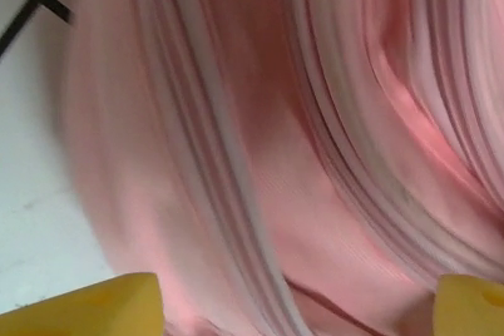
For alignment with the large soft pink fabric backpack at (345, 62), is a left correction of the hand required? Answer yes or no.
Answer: No.
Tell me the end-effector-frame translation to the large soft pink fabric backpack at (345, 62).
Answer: Right by 1.0 centimeters, up by 3.4 centimeters, forward by 3.5 centimeters.
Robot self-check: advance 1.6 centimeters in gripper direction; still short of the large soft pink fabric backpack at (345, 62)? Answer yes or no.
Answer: Yes.
